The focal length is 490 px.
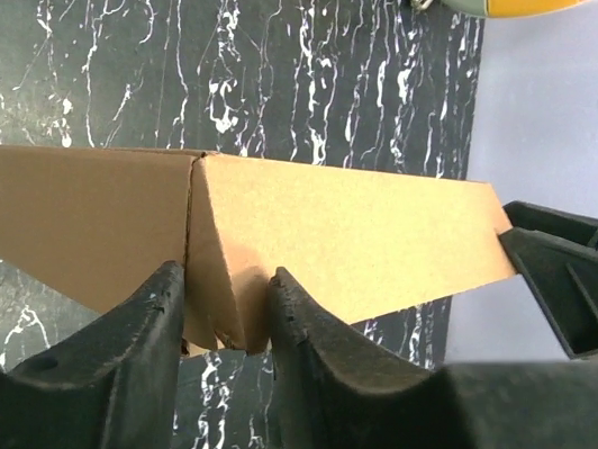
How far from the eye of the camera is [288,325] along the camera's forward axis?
99 millimetres

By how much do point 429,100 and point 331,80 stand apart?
9.02 inches

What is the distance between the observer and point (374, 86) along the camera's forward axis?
0.562 metres

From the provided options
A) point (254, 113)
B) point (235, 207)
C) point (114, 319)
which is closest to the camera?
point (114, 319)

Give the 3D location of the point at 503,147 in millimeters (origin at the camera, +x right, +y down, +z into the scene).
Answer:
(318, -121, 812)

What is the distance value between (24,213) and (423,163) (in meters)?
0.555

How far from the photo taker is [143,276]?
15.9 cm

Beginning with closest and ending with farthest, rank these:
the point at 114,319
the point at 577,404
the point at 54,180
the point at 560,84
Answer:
1. the point at 577,404
2. the point at 114,319
3. the point at 54,180
4. the point at 560,84

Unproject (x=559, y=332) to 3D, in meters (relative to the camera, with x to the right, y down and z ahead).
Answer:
(0.154, 0.064, 0.314)

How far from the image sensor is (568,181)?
761mm

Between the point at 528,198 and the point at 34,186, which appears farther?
the point at 528,198

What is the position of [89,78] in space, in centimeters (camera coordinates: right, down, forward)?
(-13.4, -9.4, 29.3)

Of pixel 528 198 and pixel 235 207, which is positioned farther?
pixel 528 198

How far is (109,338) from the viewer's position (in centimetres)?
8.5

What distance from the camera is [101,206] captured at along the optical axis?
0.173m

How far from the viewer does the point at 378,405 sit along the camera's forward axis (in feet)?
0.152

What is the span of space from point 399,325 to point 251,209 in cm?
56.6

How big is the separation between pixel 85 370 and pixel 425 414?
5.1cm

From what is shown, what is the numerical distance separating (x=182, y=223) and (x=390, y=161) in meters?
0.493

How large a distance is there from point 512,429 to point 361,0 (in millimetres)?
552

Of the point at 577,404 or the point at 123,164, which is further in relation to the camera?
the point at 123,164

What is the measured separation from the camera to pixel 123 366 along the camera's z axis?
7.1 cm

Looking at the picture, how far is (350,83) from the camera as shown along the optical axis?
1.716 ft
